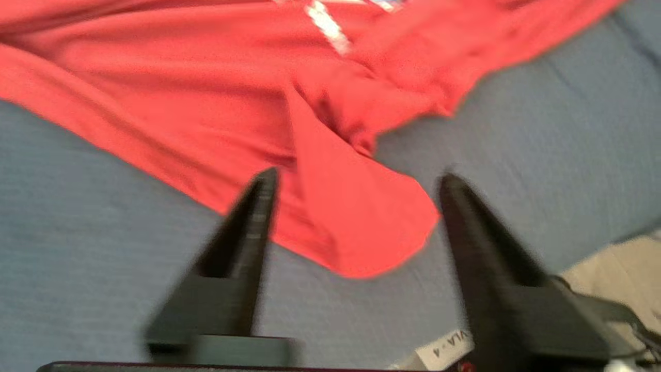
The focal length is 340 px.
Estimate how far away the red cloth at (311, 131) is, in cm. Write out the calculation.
Real size ≈ 16.9 cm
Opposite edges: (311, 20), (311, 259)
Apparent size = 259 - 20 = 239 px
Distance from the camera = focal length · real size / apparent size = 340 · 16.9 / 239 = 24.0 cm
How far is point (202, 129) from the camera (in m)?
0.227
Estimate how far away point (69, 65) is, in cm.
23.3
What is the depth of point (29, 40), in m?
0.239
